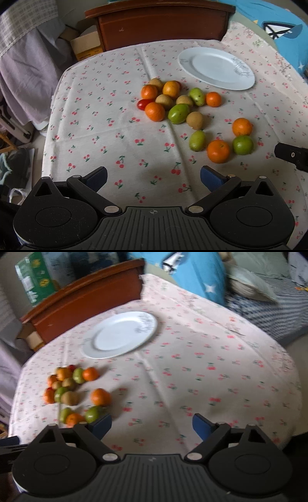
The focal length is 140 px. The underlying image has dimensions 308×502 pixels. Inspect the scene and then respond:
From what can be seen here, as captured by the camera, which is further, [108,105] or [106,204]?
[108,105]

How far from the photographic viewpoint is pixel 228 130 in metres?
0.211

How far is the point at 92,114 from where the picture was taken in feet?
0.818

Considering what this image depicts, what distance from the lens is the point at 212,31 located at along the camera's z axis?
0.392 meters

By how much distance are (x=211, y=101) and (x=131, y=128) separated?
0.142m

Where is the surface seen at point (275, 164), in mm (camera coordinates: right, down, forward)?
(193, 50, 165)

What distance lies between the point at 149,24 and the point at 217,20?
24.8 cm

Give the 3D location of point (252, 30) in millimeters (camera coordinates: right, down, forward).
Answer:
(303, -316, 278)

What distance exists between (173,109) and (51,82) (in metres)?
0.527

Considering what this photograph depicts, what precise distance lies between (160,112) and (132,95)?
0.086 meters

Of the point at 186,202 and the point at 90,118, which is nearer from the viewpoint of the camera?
the point at 186,202

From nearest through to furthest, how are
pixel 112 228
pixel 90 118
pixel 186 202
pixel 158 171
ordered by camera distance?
pixel 112 228 < pixel 186 202 < pixel 158 171 < pixel 90 118

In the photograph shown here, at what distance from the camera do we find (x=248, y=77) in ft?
0.922

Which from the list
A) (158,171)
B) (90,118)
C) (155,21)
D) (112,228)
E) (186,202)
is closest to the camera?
(112,228)

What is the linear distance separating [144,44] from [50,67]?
36.8 centimetres

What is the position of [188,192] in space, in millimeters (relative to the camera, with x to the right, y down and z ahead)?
(42, 73, 163)

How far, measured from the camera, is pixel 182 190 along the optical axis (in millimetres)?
166

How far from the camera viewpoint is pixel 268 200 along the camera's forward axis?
0.177 ft

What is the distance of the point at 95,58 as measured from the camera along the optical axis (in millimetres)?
379

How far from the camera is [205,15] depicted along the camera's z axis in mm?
336

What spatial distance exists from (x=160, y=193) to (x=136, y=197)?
0.030 meters

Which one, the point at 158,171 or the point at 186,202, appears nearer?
the point at 186,202

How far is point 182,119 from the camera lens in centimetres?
21.4
